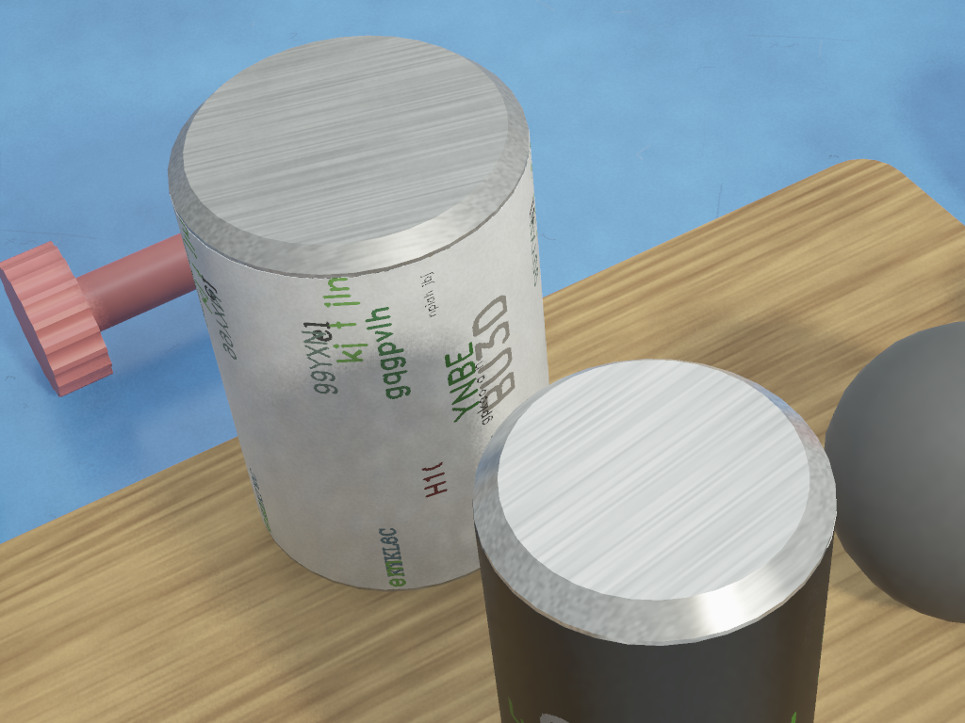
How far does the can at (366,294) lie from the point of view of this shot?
12.9 in
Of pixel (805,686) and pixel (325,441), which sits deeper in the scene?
pixel (325,441)
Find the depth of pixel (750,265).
18.4 in
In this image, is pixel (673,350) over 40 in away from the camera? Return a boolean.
false
